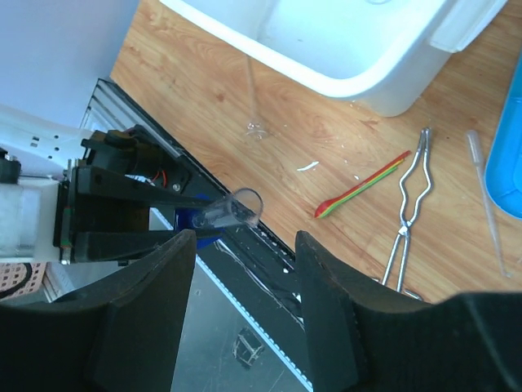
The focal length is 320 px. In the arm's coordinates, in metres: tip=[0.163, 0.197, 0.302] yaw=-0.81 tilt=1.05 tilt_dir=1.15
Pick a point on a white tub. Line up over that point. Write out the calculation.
White tub: at (369, 52)
Going straight down, the gripper lands at: (380, 223)
Error right in the image ≈ -0.009 m
Error up in the image ≈ 0.220 m
Image right, in the arm's axes = (cos(yaw), sin(yaw)) = (cos(-0.81), sin(-0.81)) = (0.689, -0.724)
Image up, in the arm's axes = (-sin(yaw), cos(yaw)) = (0.724, 0.689)
Move = error right × image right + error up × image up = -0.009 × (0.689, -0.724) + 0.220 × (0.724, 0.689) = (0.153, 0.158) m
New position = tip + move = (0.163, 0.197) + (0.153, 0.158) = (0.316, 0.355) m
Length of the move = √(0.153² + 0.158²) = 0.220 m
Already lined up (within 0.02 m)? 0.220 ≥ 0.02, so no
